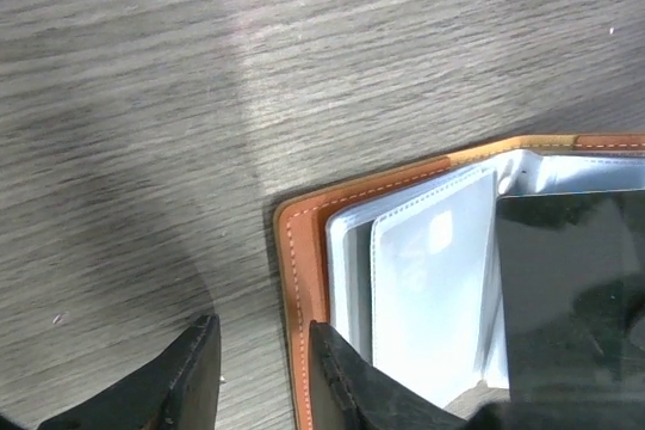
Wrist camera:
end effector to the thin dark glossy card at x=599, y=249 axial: 0.024 m
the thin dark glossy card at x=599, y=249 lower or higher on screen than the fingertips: higher
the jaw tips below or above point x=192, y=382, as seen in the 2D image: above
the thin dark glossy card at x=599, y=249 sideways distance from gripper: right 0.105 m
